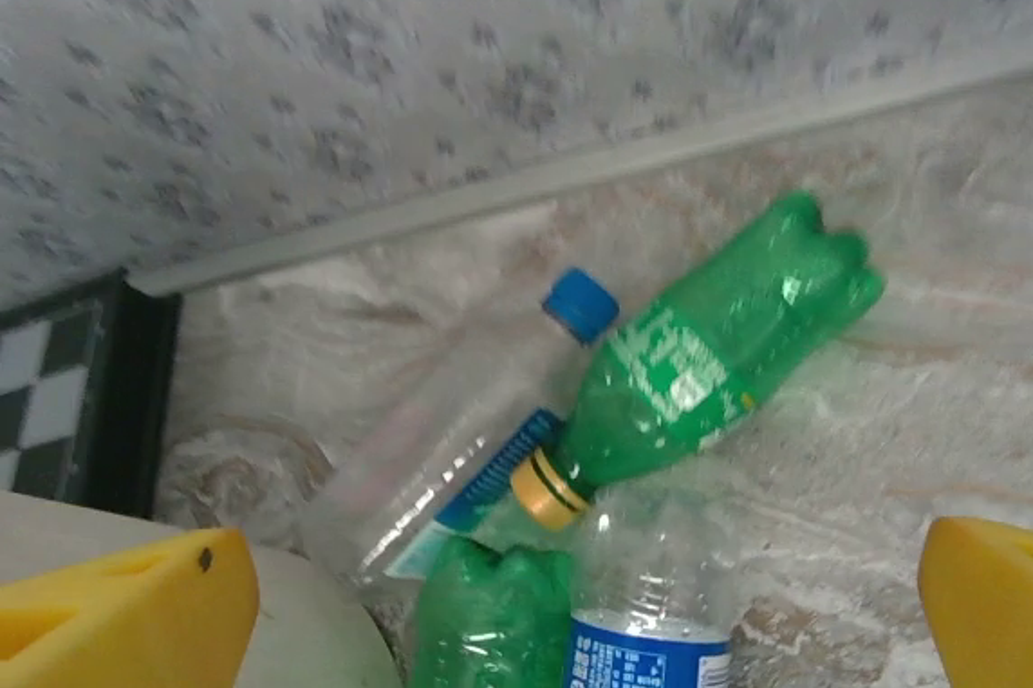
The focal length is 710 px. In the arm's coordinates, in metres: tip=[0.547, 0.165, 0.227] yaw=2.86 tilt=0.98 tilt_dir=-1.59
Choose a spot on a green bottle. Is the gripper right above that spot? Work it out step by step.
Green bottle: at (679, 372)
Going straight down, the gripper lands at: (789, 624)
Gap right in the image ~ -0.019 m
Gap up in the image ~ 0.080 m
Image right, in the arm's axes = (cos(yaw), sin(yaw)) = (cos(2.86), sin(2.86)) = (-0.961, 0.278)
Image up, in the arm's axes = (-sin(yaw), cos(yaw)) = (-0.278, -0.961)
Move = gap right * image right + gap up * image up = -0.019 * (-0.961, 0.278) + 0.080 * (-0.278, -0.961) = (-0.004, -0.082) m
Target = tip + move = (0.547, 0.165) + (-0.004, -0.082) = (0.543, 0.083) m
Length of the move = sqrt((-0.004)**2 + (-0.082)**2) = 0.082 m
Lined up (within 0.02 m)? 0.082 >= 0.02, so no
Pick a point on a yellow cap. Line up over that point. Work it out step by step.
Yellow cap: at (544, 493)
Going straight down, the gripper lands at: (789, 624)
Gap right in the image ~ -0.080 m
Gap up in the image ~ 0.047 m
Image right, in the arm's axes = (cos(yaw), sin(yaw)) = (cos(2.86), sin(2.86)) = (-0.961, 0.278)
Image up, in the arm's axes = (-sin(yaw), cos(yaw)) = (-0.278, -0.961)
Move = gap right * image right + gap up * image up = -0.080 * (-0.961, 0.278) + 0.047 * (-0.278, -0.961) = (0.064, -0.067) m
Target = tip + move = (0.547, 0.165) + (0.064, -0.067) = (0.611, 0.098) m
Length of the move = sqrt(0.064**2 + (-0.067)**2) = 0.093 m
Lined up to begin with (within 0.02 m)? 0.093 >= 0.02, so no
